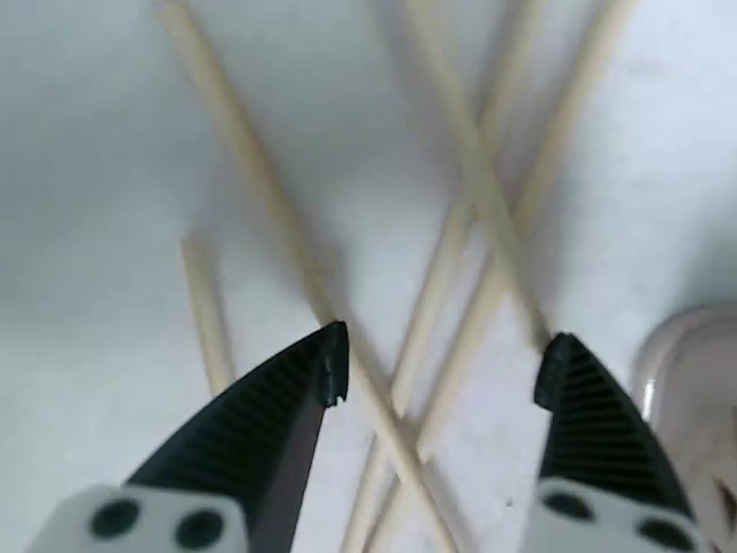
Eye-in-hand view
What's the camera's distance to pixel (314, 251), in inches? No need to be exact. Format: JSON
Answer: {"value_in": 5}
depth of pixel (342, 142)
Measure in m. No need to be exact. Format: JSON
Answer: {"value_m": 0.13}
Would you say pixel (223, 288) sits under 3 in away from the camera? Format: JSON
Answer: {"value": false}
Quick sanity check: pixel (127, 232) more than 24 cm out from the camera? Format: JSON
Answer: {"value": false}
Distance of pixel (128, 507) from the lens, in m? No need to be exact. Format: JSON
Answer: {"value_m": 0.07}
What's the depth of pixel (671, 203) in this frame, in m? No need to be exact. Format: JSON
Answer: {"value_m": 0.14}
